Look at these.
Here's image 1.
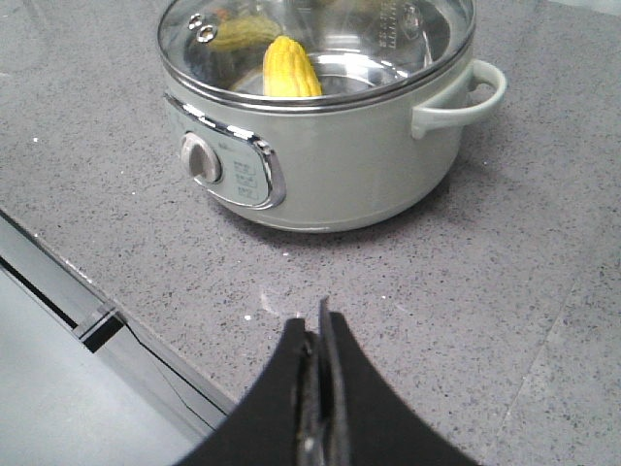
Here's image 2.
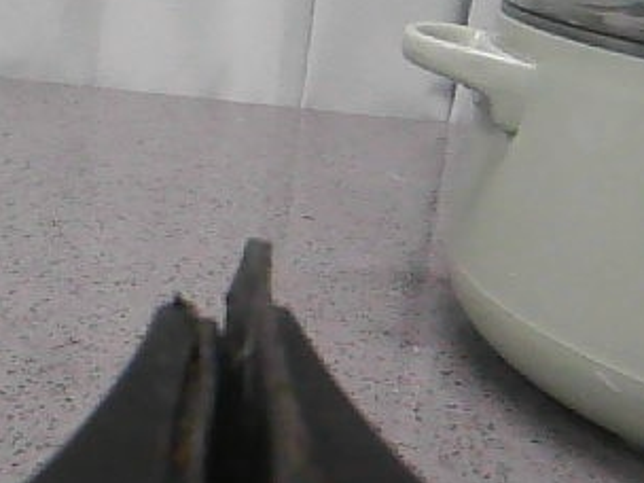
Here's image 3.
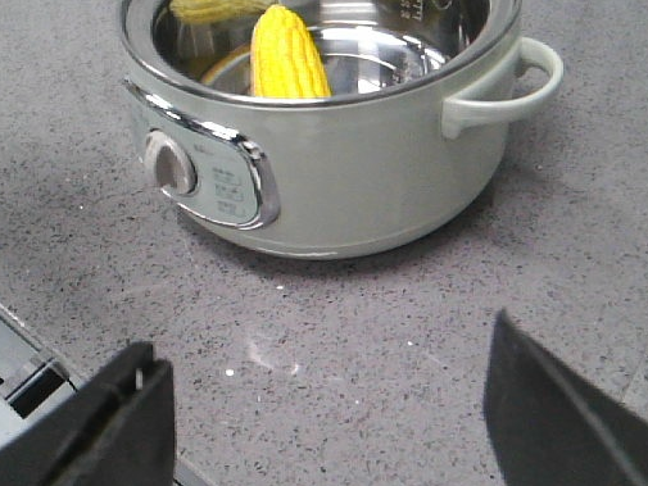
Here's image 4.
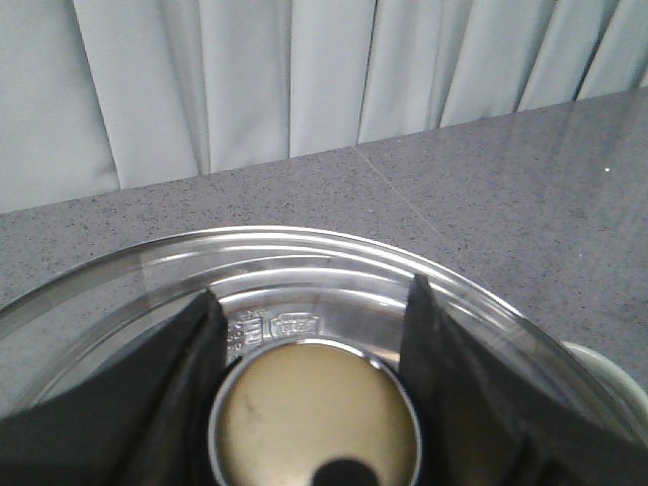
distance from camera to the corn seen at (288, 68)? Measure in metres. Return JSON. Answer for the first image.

{"answer_m": 0.404}

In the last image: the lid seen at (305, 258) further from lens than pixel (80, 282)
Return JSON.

{"answer": true}

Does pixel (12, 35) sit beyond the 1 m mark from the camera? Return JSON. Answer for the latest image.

{"answer": false}

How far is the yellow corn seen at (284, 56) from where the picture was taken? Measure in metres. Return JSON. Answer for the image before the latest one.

{"answer_m": 0.401}

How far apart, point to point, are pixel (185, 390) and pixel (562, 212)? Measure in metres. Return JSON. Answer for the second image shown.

{"answer_m": 0.255}

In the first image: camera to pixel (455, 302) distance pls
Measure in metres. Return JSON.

{"answer_m": 0.348}

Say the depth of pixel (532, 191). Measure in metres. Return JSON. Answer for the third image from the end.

{"answer_m": 0.352}

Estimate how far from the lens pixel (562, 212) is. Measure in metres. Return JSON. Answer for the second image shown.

{"answer_m": 0.341}

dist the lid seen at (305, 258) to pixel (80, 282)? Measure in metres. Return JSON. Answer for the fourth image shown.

{"answer_m": 0.083}

